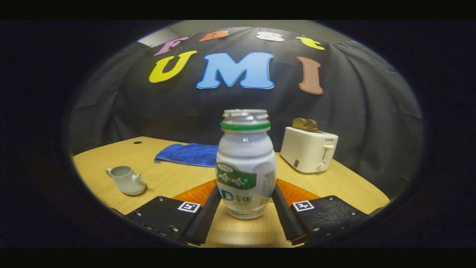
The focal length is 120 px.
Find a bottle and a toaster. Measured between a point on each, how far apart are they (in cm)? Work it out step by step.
Bottle: at (245, 169), depth ≈ 9.8 cm
Toaster: at (308, 148), depth ≈ 29.2 cm
Gap across the image ≈ 19.1 cm
Depth gap = 29.2 - 9.8 = 19.4 cm
Distance = sqrt(gap across the image^2 + depth gap^2) = sqrt(19.1^2 + 19.4^2) = 27.2 cm
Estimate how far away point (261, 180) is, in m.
0.103
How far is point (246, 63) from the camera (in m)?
0.459
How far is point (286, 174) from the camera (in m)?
0.338
